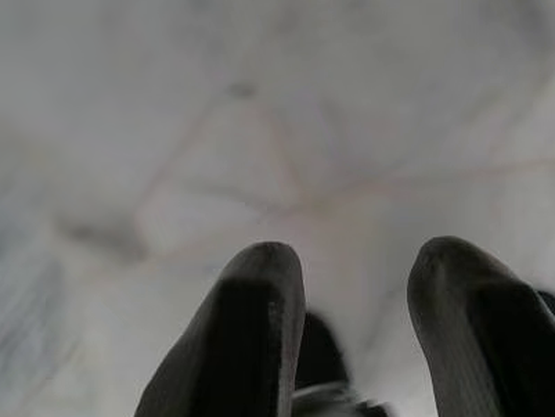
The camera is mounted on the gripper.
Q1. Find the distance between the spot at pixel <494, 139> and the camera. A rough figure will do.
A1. 0.67 m.

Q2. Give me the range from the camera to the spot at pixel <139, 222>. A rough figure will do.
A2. 0.70 m.

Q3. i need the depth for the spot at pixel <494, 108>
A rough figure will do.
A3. 0.68 m.

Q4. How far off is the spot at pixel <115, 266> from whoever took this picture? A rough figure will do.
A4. 0.70 m.

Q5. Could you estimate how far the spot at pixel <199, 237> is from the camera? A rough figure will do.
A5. 0.69 m.

